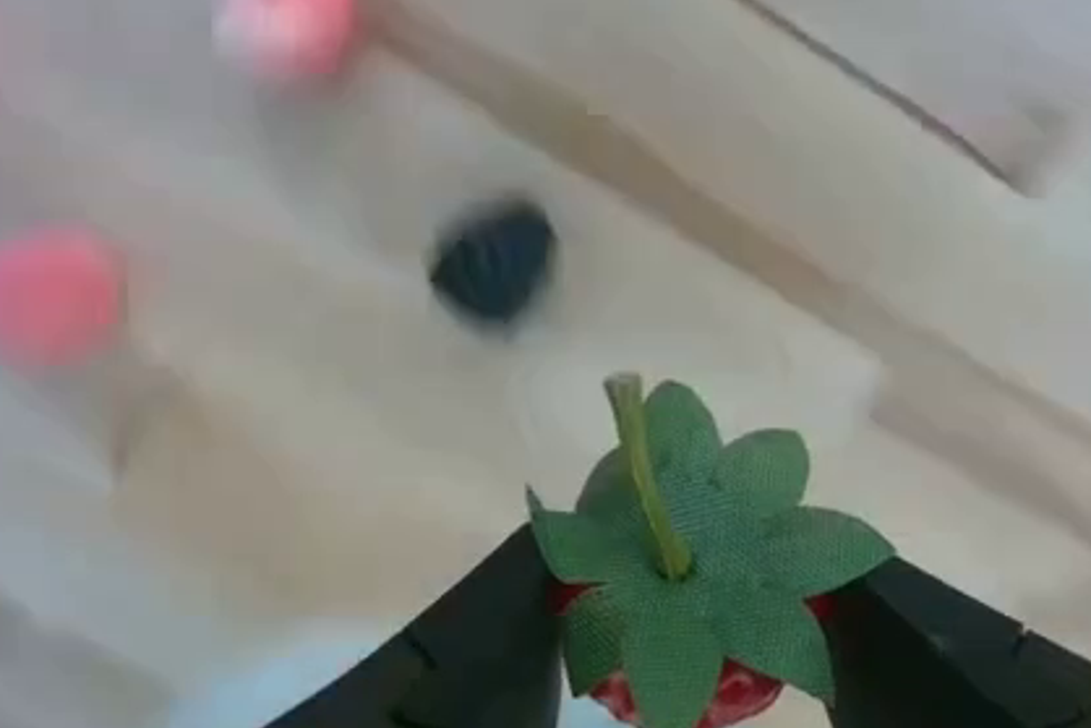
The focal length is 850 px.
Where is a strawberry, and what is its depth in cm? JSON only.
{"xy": [700, 564], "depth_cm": 10.3}
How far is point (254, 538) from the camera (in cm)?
23.8
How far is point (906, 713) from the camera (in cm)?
7.9
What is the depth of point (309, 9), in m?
0.169
